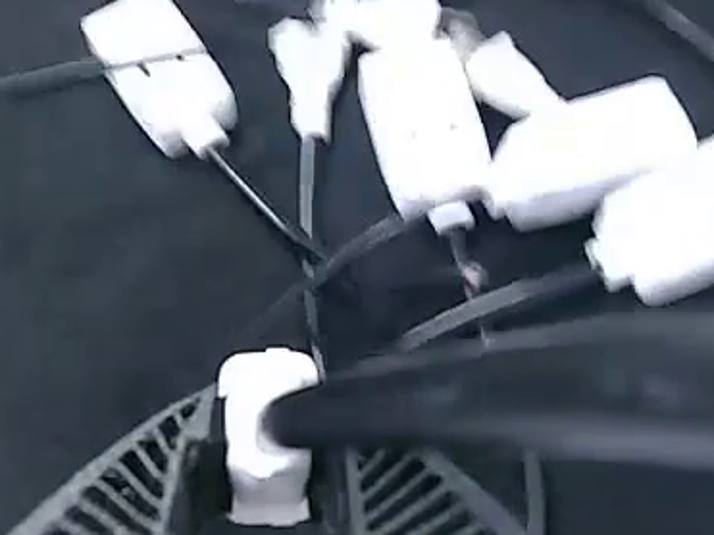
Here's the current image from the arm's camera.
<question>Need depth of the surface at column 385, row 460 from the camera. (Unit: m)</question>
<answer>0.111 metres</answer>
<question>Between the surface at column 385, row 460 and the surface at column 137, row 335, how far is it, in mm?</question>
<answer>153 millimetres</answer>
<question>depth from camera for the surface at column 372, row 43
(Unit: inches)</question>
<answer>11.1 inches</answer>
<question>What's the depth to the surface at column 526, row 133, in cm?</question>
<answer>24.2 centimetres</answer>
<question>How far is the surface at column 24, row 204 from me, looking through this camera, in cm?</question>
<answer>27.1 centimetres</answer>
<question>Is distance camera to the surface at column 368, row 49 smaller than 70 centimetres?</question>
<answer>Yes</answer>
